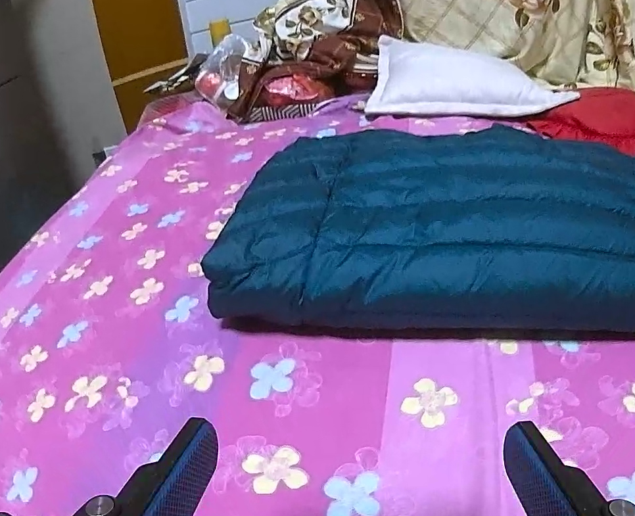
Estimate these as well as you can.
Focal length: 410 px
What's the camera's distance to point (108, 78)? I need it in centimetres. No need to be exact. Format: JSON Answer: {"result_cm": 127}
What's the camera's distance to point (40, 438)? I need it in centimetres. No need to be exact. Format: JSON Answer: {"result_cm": 28}
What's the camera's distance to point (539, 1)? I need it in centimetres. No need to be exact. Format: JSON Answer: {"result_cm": 79}
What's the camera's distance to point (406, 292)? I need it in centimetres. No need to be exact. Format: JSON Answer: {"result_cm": 29}
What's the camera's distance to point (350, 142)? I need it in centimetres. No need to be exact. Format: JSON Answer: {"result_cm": 45}
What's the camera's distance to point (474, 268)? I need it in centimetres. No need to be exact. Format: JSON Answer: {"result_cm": 28}
